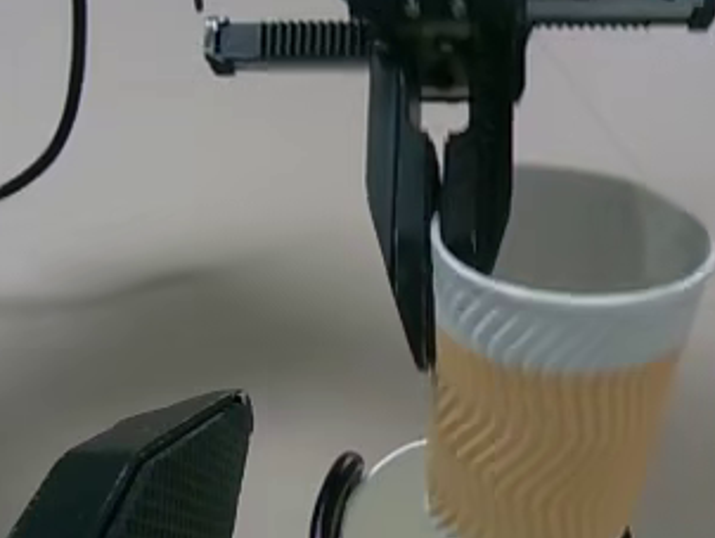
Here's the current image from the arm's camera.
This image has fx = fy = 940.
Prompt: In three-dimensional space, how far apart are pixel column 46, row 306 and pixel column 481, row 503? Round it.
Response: 28 cm.

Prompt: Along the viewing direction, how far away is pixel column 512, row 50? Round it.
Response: 21 cm.

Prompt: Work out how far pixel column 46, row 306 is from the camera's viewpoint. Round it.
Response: 43 cm.

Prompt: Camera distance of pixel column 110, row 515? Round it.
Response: 7 cm.

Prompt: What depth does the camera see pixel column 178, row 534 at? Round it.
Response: 8 cm.

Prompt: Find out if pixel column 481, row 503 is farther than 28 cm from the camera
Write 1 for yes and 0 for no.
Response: 0

